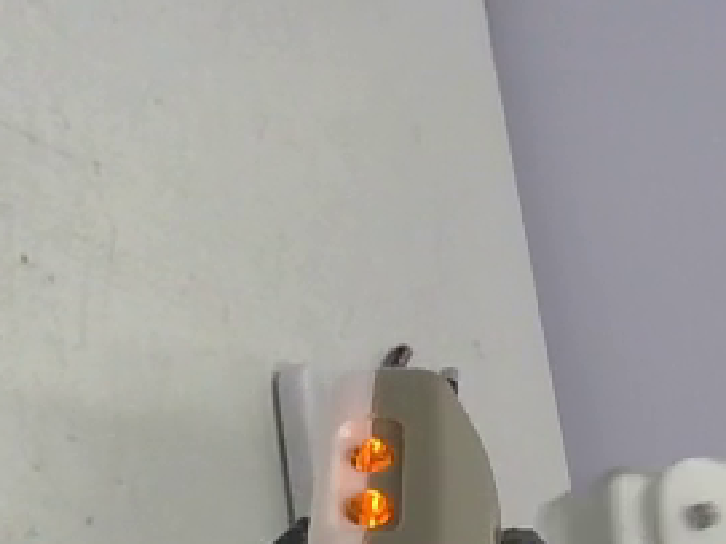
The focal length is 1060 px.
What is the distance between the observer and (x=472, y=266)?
73.9 cm

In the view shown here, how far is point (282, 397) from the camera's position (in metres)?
0.43

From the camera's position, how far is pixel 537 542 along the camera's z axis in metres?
0.13

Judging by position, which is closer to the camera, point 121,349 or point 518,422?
point 121,349

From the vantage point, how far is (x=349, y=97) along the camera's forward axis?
0.60m

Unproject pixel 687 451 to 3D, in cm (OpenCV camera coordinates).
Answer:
(26.5, 14.5, 83.2)

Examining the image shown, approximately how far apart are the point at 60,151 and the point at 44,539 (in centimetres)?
12.8

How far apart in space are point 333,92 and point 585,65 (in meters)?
0.44

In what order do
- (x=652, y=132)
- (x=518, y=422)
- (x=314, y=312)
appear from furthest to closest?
(x=652, y=132)
(x=518, y=422)
(x=314, y=312)

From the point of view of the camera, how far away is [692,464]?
207 mm

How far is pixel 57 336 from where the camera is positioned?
327 mm

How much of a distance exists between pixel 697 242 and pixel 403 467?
80.5 centimetres

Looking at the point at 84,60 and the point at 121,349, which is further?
the point at 84,60

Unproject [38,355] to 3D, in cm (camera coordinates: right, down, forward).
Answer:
(-9.5, 2.5, 31.7)

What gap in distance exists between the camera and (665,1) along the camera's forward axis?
3.084ft

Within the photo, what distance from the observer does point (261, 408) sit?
42.4 centimetres

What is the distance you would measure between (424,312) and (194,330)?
0.25 m

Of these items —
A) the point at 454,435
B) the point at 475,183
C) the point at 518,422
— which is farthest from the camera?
the point at 475,183

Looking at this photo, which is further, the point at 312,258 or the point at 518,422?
the point at 518,422

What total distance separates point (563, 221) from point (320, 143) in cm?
42.7

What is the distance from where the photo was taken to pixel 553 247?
92.7 cm

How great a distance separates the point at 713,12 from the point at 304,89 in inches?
20.08

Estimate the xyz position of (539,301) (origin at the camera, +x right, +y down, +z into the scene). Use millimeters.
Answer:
(155, 26, 921)
